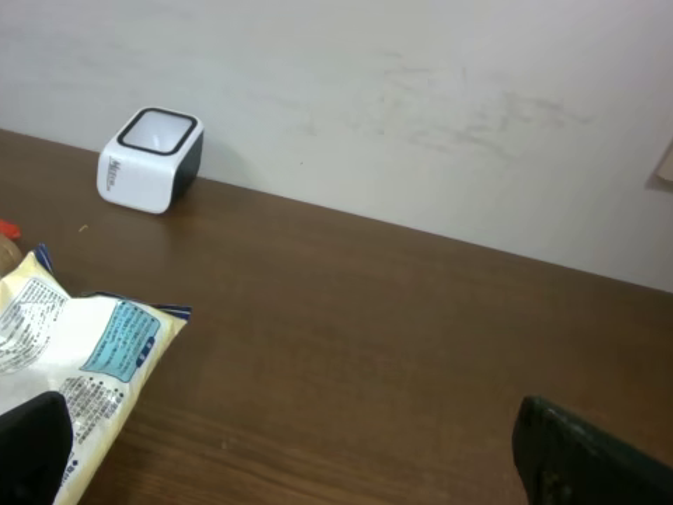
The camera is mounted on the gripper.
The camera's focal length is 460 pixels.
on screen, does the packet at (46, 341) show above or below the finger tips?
Above

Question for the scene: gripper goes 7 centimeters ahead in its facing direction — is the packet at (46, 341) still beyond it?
Yes

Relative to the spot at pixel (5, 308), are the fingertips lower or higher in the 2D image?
Lower

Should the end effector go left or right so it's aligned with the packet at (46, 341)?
left

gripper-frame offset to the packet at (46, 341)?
Left: 15.5 centimeters, then down: 10.0 centimeters, then forward: 16.4 centimeters

